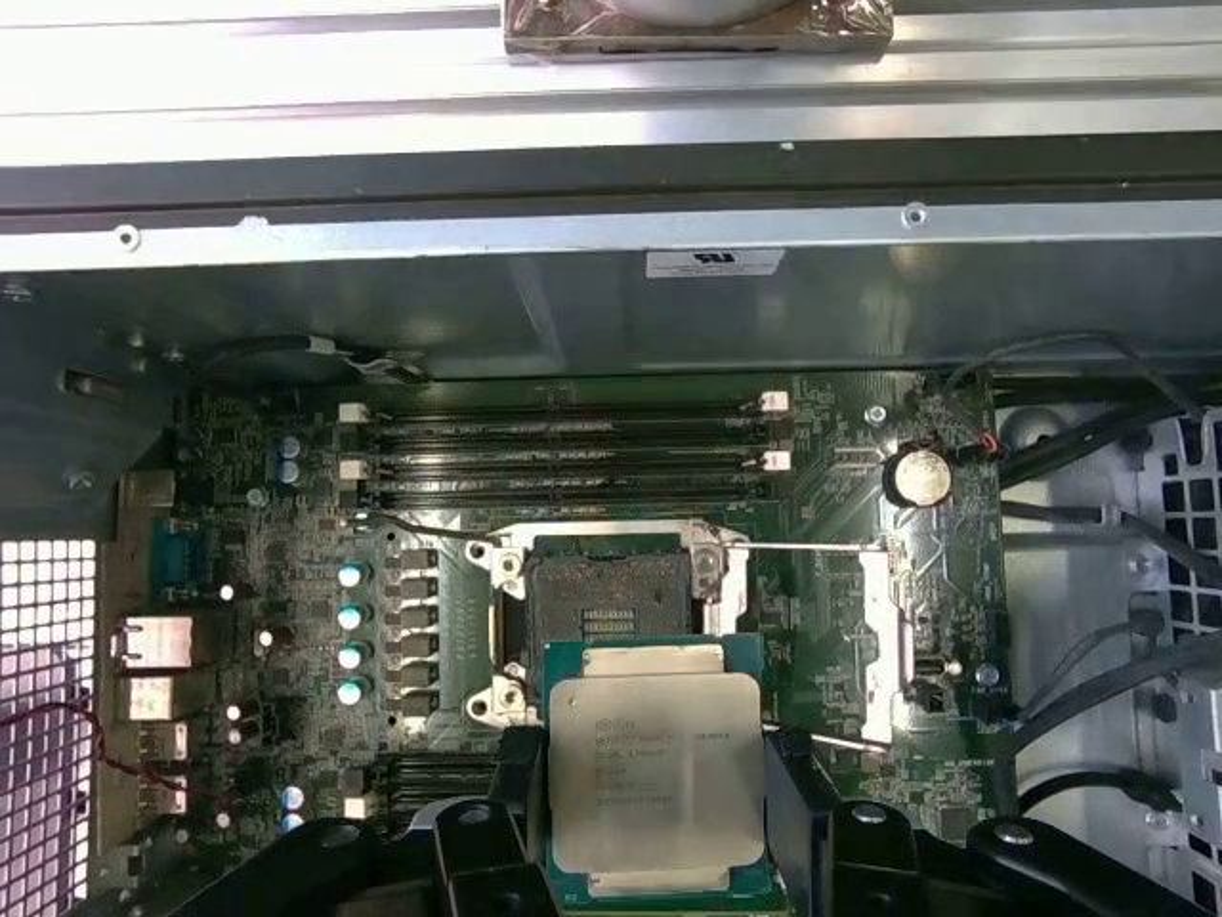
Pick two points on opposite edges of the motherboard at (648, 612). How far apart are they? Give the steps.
Physical span ≈ 30.3 cm
Edges: (122, 627), (1003, 602)
Span in the image = sqrt((1003 - 122)^2 + (627 - 602)^2) = 881 px
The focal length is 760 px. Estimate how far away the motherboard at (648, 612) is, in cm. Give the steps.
Distance = focal length * physical span / span in the image = 760 * 30.3 / 881 = 26.1 cm
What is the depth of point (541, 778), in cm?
14.4
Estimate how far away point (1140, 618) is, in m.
0.28
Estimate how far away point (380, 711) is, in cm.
27.2
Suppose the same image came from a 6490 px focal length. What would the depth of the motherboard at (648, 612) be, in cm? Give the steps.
Distance = focal length * physical span / span in the image = 6490 * 30.3 / 881 = 223.2 cm
